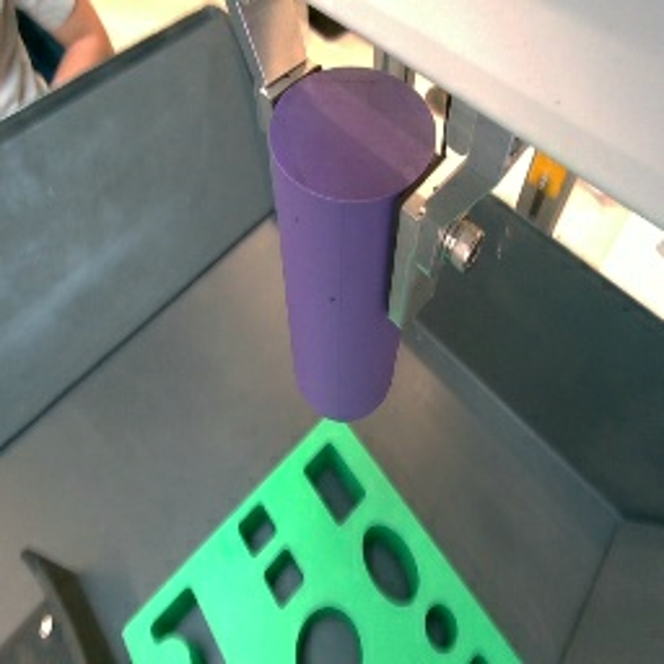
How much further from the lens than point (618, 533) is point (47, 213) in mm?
64 mm
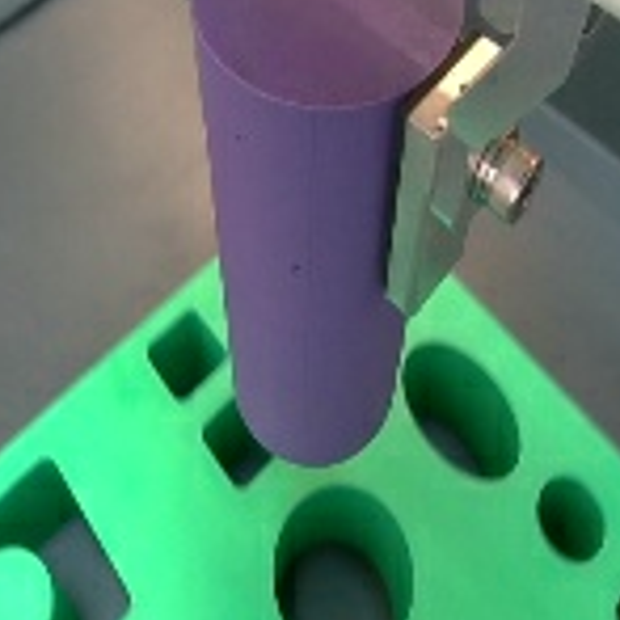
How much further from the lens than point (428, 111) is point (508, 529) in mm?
145 mm
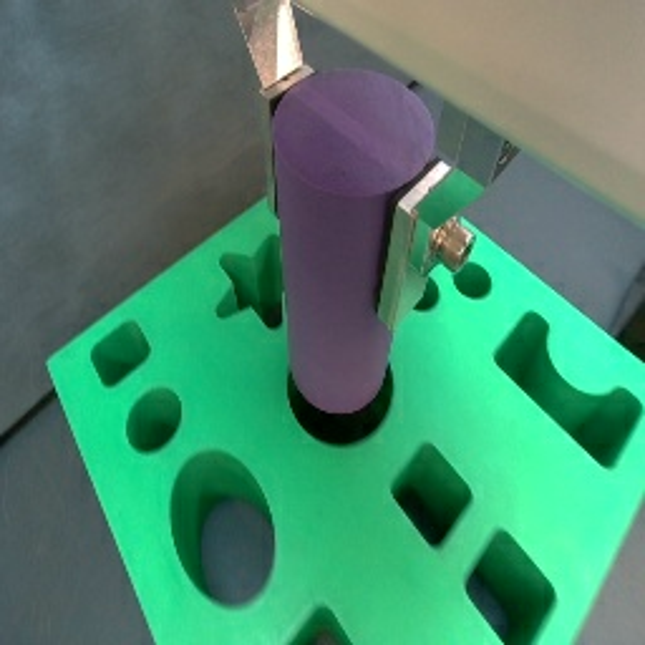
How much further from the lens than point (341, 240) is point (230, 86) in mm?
189 mm
